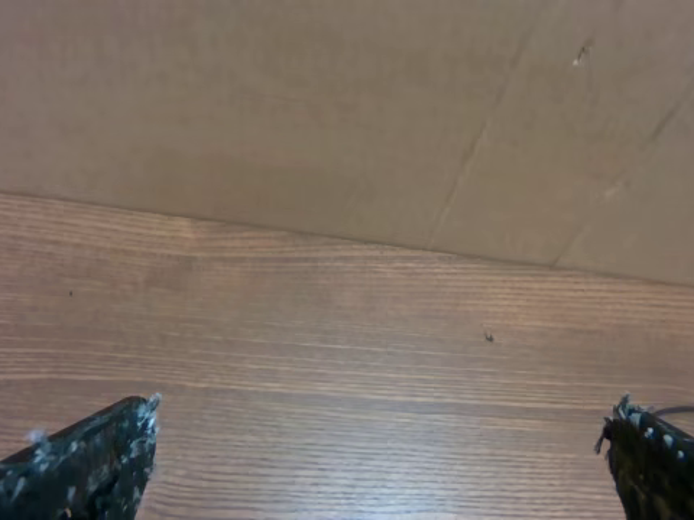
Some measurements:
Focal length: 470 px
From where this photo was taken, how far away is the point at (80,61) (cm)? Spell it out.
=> thirty-five centimetres
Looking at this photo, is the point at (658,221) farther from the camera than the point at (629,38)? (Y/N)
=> Y
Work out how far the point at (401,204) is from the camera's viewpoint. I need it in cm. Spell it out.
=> forty-four centimetres
